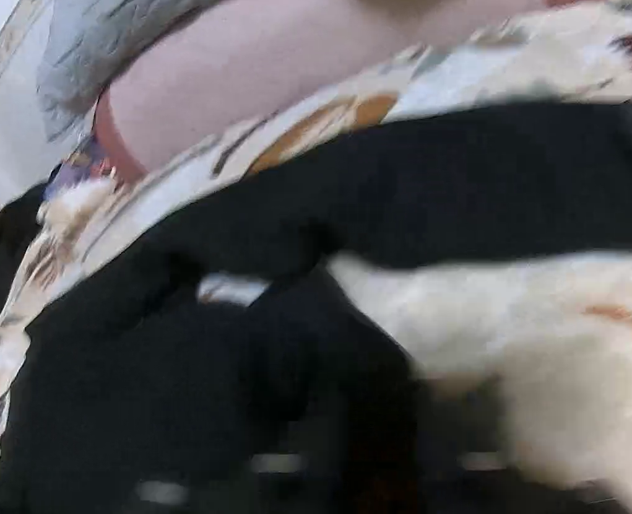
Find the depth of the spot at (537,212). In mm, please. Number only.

152

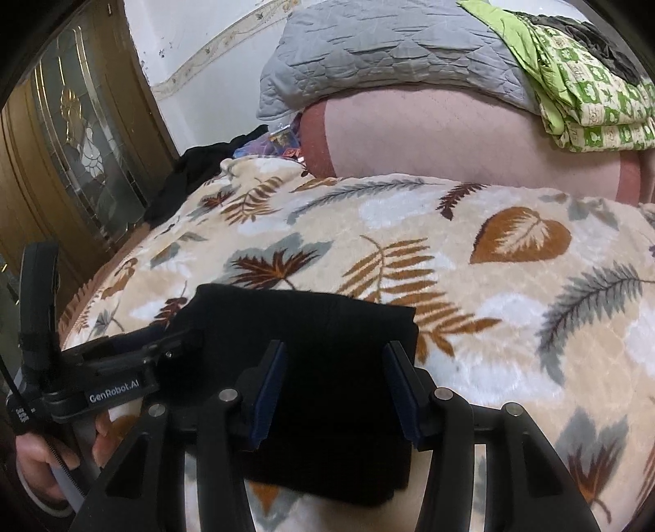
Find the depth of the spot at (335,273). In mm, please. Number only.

274

